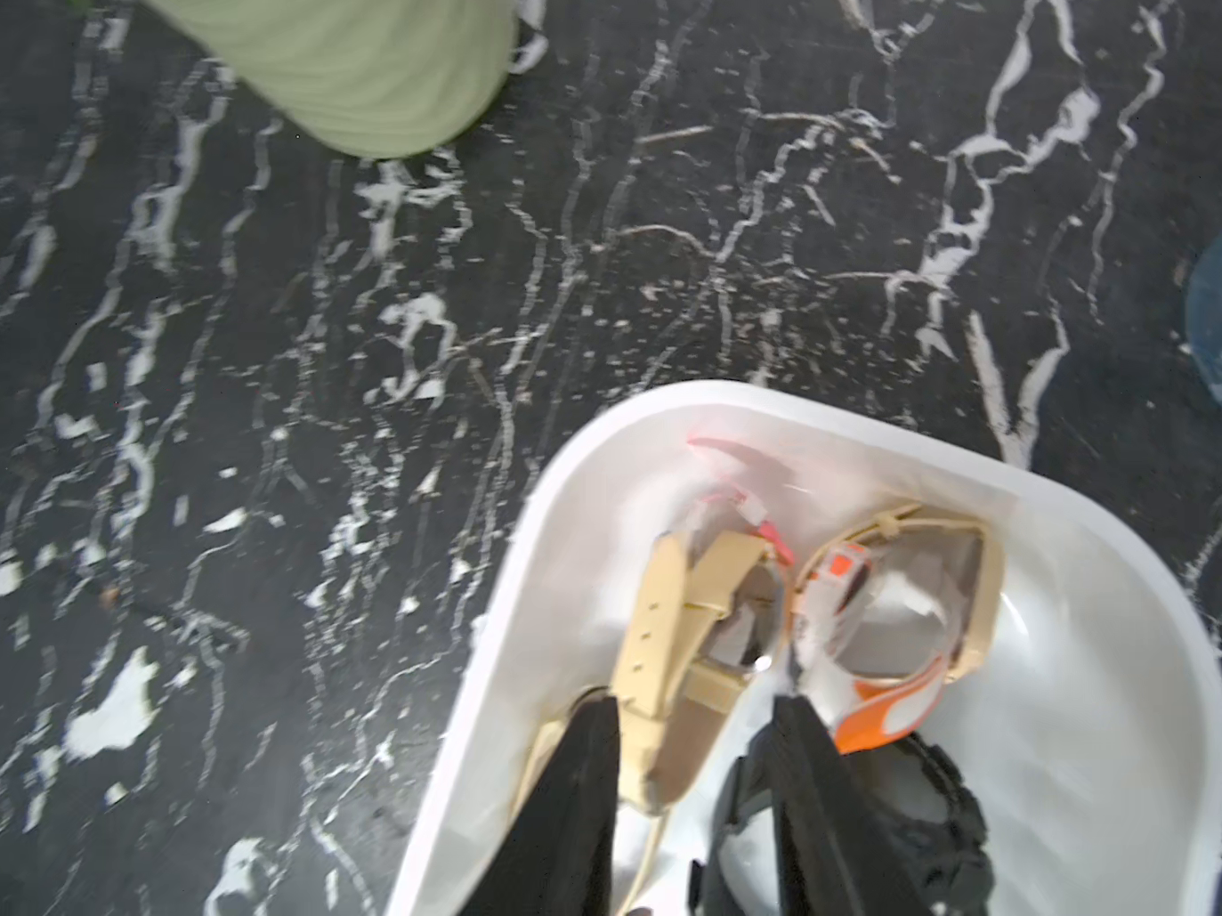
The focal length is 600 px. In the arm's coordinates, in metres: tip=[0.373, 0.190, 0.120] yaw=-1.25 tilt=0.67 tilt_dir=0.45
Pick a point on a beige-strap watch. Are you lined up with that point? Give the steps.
Beige-strap watch: at (662, 634)
Going straight down, the gripper lands at: (747, 633)
Gap right in the image ~ -0.020 m
Gap up in the image ~ 0.004 m
Image right, in the arm's axes = (cos(yaw), sin(yaw)) = (cos(-1.25), sin(-1.25)) = (0.315, -0.949)
Image up, in the arm's axes = (-sin(yaw), cos(yaw)) = (0.949, 0.315)
Move = gap right * image right + gap up * image up = -0.020 * (0.315, -0.949) + 0.004 * (0.949, 0.315) = (-0.003, 0.020) m
New position = tip + move = (0.373, 0.190) + (-0.003, 0.020) = (0.370, 0.210) m
Distance to move = sqrt((-0.003)**2 + 0.020**2) = 0.02022 m
Lined up (within 0.02 m)? 0.02022 >= 0.02, so no
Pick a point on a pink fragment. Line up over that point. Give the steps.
Pink fragment: at (767, 532)
Going straight down, the gripper lands at: (747, 633)
Gap right in the image ~ 0.007 m
Gap up in the image ~ 0.027 m
Image right, in the arm's axes = (cos(yaw), sin(yaw)) = (cos(-1.25), sin(-1.25)) = (0.315, -0.949)
Image up, in the arm's axes = (-sin(yaw), cos(yaw)) = (0.949, 0.315)
Move = gap right * image right + gap up * image up = 0.007 * (0.315, -0.949) + 0.027 * (0.949, 0.315) = (0.028, 0.002) m
New position = tip + move = (0.373, 0.190) + (0.028, 0.002) = (0.401, 0.192) m
Distance to move = sqrt(0.028**2 + 0.002**2) = 0.028 m
Lined up before the move (within 0.02 m)? 0.028 >= 0.02, so no
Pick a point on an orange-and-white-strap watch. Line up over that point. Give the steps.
Orange-and-white-strap watch: at (876, 703)
Going straight down, the gripper lands at: (747, 633)
Gap right in the image ~ 0.034 m
Gap up in the image ~ -0.014 m
Image right, in the arm's axes = (cos(yaw), sin(yaw)) = (cos(-1.25), sin(-1.25)) = (0.315, -0.949)
Image up, in the arm's axes = (-sin(yaw), cos(yaw)) = (0.949, 0.315)
Move = gap right * image right + gap up * image up = 0.034 * (0.315, -0.949) + (-0.014) * (0.949, 0.315) = (-0.003, -0.037) m
New position = tip + move = (0.373, 0.190) + (-0.003, -0.037) = (0.370, 0.153) m
Distance to move = sqrt((-0.003)**2 + (-0.037)**2) = 0.037 m
Lined up before the move (within 0.02 m)? 0.037 >= 0.02, so no
